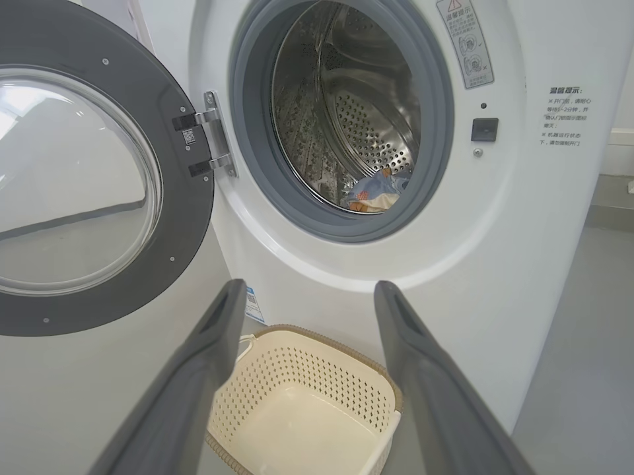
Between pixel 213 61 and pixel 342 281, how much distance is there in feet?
1.29

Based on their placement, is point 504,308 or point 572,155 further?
point 504,308

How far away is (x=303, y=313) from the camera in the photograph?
0.64 metres

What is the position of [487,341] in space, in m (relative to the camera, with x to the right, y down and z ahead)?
(0.220, 0.135, 0.418)

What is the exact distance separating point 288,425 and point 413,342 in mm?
590

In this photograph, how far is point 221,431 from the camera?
51.7cm

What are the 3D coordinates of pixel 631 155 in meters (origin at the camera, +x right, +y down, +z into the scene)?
(0.957, -0.250, 1.015)

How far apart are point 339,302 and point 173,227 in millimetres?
310

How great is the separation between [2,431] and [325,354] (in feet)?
2.37

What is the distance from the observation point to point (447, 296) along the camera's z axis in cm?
42.3

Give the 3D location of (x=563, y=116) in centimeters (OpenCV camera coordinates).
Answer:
(20.1, -9.9, 27.7)

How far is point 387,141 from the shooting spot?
30.82 inches

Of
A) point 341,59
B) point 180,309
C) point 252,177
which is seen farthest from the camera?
point 180,309

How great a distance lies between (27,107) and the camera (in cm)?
38.1

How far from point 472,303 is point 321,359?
28.4 cm

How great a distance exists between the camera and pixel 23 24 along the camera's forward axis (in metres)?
0.37

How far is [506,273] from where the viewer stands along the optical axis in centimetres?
36.4

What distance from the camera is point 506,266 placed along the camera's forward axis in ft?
1.18

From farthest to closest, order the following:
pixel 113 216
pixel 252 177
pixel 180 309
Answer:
pixel 180 309
pixel 252 177
pixel 113 216

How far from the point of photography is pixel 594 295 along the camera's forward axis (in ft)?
2.47

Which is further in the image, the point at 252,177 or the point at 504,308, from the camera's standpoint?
the point at 252,177

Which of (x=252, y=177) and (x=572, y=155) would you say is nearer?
(x=572, y=155)

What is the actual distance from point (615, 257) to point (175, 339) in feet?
3.82
